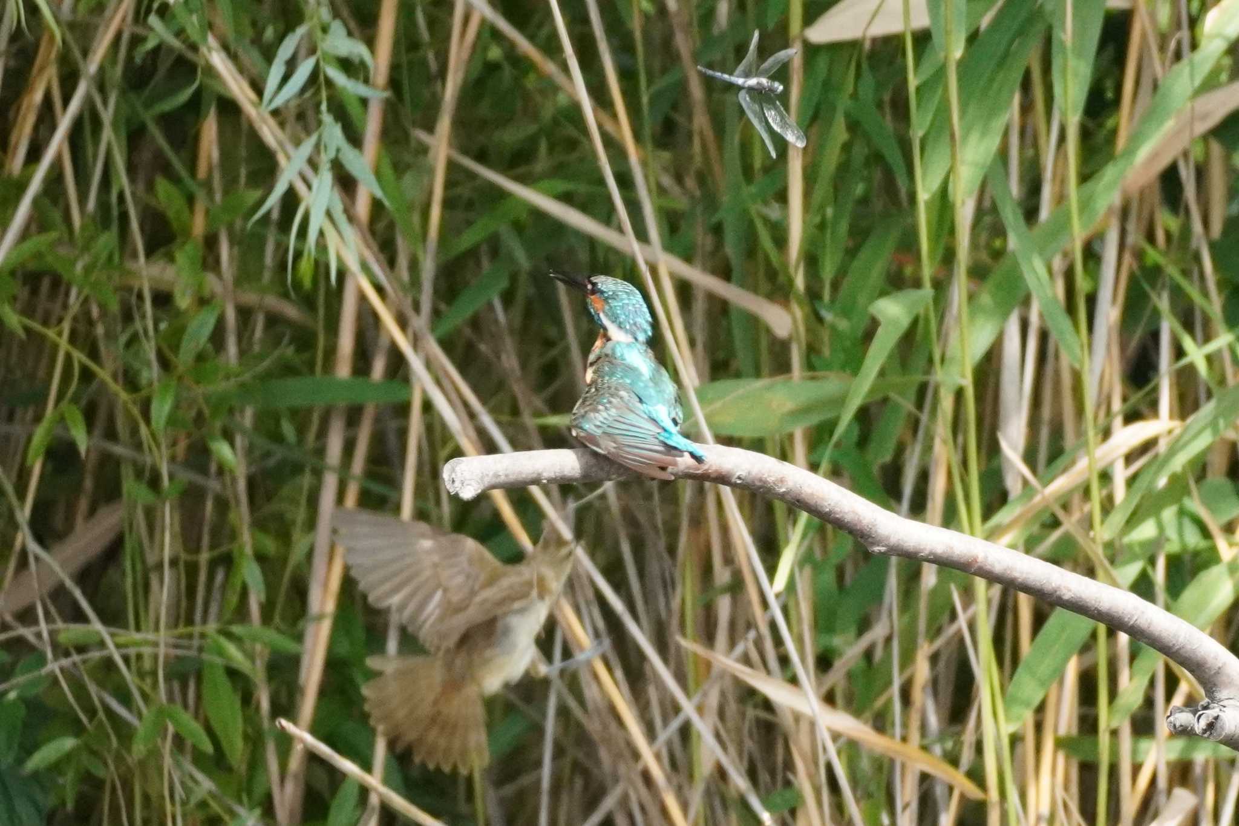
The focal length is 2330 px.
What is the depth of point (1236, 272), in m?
1.537
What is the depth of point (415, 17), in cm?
169.3
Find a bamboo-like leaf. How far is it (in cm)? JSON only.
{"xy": [840, 721], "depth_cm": 145.4}
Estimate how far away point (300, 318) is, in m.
1.684
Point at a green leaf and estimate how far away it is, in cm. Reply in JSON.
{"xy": [780, 403], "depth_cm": 143.2}
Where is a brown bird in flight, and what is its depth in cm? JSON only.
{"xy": [449, 628], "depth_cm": 147.8}
